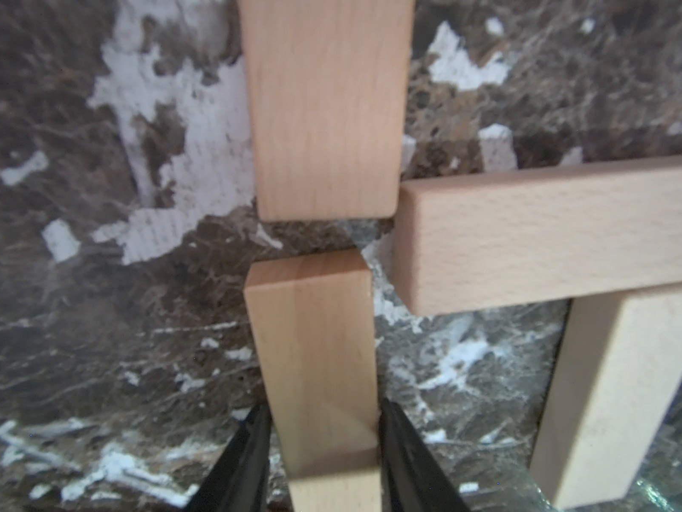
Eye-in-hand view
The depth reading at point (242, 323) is 3.2 inches.
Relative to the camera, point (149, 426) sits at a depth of 3.5 inches.
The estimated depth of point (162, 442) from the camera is 3.6 inches.
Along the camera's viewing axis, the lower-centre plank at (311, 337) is 2.8 inches out.
